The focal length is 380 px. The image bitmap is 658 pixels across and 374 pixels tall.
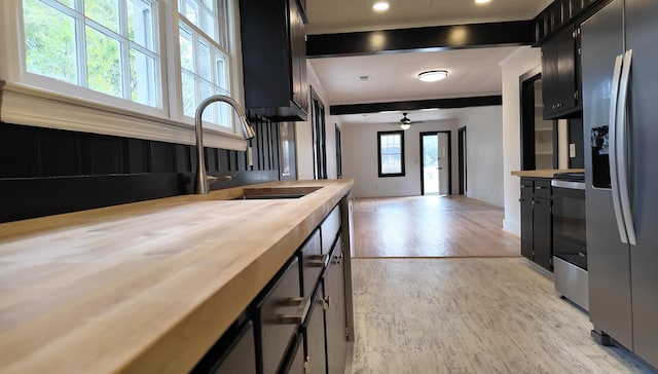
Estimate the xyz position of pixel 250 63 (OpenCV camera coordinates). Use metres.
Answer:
(-0.51, -0.81, 2.49)

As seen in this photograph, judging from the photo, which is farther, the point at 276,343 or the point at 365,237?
the point at 365,237

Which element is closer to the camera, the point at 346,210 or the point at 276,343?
the point at 276,343

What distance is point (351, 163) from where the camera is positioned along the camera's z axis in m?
12.4

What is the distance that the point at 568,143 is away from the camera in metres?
3.79

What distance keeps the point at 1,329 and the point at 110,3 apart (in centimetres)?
143

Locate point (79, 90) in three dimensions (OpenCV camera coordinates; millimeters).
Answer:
(-759, -293, 1161)

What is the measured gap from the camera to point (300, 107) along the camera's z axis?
2.80 m

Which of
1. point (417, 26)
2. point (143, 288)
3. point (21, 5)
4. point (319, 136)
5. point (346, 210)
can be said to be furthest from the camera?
point (319, 136)

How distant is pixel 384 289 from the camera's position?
9.95ft

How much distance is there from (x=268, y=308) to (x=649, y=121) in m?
1.81

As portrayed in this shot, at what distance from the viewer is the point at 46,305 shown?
34 cm

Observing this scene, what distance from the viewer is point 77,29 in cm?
119

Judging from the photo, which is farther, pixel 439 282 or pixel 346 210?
pixel 439 282

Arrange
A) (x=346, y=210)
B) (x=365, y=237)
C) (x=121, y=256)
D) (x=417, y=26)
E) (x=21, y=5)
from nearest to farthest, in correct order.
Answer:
(x=121, y=256) < (x=21, y=5) < (x=346, y=210) < (x=417, y=26) < (x=365, y=237)

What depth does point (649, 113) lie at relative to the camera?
1.60 metres

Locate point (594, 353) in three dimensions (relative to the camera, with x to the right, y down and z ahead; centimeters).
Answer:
(136, 85, 195)

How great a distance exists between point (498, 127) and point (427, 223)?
11.6 feet

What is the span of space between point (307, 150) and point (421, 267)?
213 cm

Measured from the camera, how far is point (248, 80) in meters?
2.50

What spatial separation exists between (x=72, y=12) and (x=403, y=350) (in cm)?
205

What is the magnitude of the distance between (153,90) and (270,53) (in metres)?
1.07

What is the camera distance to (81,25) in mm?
1201
